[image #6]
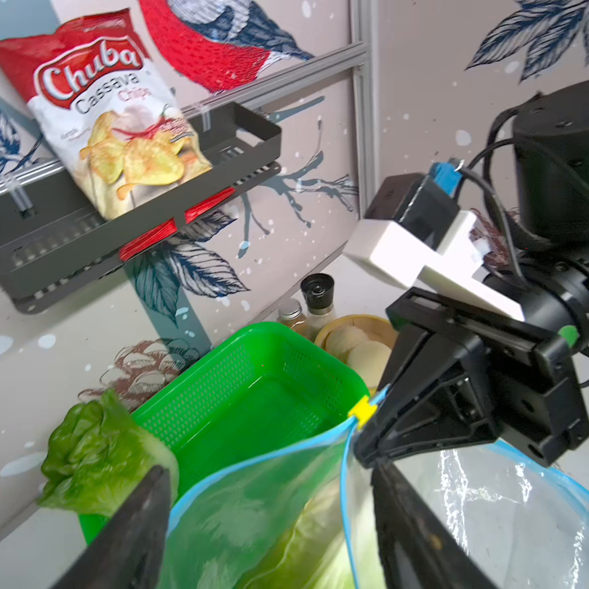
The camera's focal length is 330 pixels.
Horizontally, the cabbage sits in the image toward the left.
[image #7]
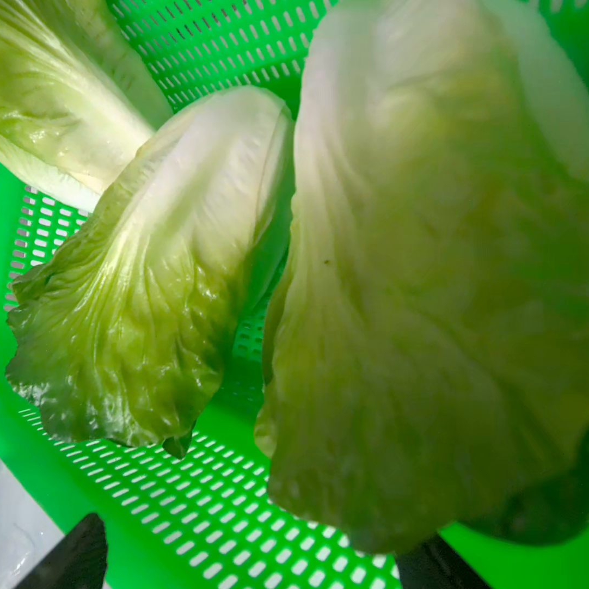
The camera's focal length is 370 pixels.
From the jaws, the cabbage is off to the left as seen in the photo.
